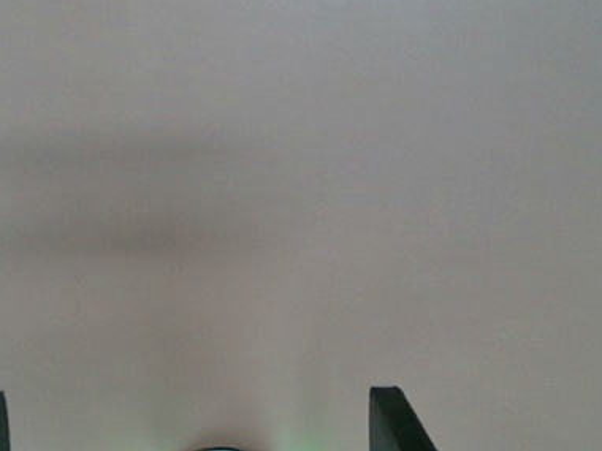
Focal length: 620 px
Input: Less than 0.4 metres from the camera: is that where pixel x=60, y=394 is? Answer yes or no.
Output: no
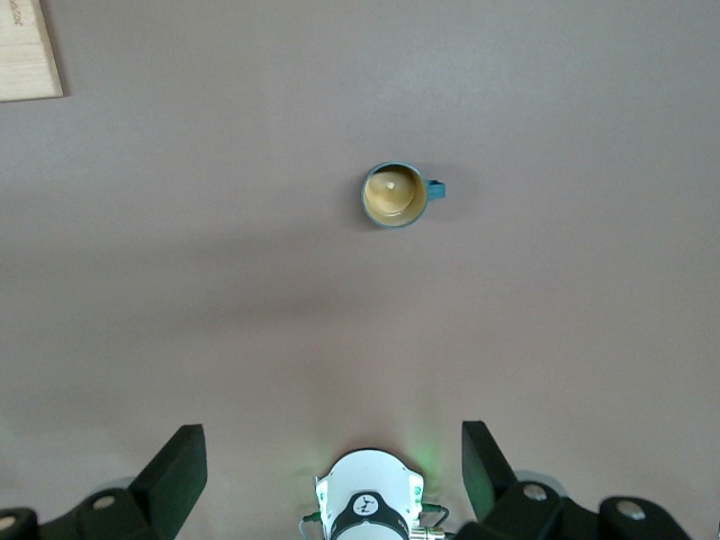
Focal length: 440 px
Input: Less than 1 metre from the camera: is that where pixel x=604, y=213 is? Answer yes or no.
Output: yes
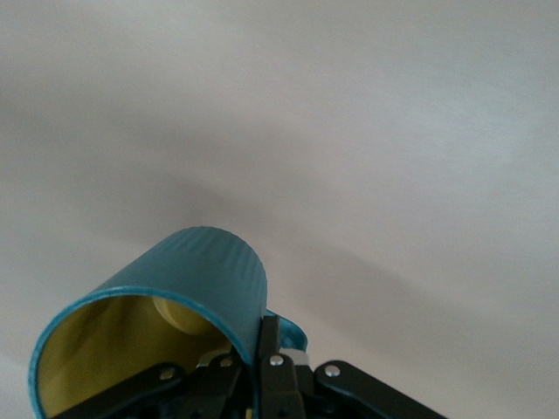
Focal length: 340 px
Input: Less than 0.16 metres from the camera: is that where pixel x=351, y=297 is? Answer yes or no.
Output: no
